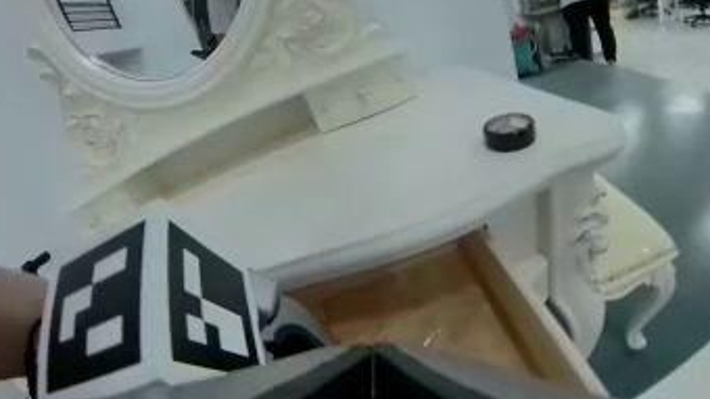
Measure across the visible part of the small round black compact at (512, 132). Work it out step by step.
Real size ≈ 4.8 cm
Edge pixels: (483, 132), (535, 132)
Apparent size = 535 − 483 = 52 px
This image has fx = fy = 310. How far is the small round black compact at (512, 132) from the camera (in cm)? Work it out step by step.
Depth = focal length × real size / apparent size = 310 × 4.8 / 52 = 28.6 cm
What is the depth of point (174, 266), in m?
0.09
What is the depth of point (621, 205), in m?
0.58
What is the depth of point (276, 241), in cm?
28.3
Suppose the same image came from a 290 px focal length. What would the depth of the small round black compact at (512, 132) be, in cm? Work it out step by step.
Depth = focal length × real size / apparent size = 290 × 4.8 / 52 = 26.8 cm
